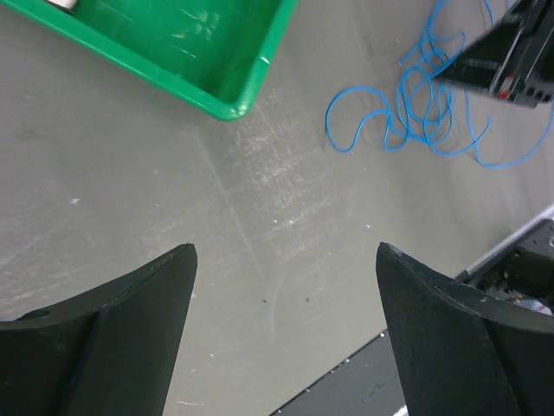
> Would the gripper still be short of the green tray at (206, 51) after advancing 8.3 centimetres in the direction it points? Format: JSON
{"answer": true}
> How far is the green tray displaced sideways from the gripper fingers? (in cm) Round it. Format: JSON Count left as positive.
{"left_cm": 6}
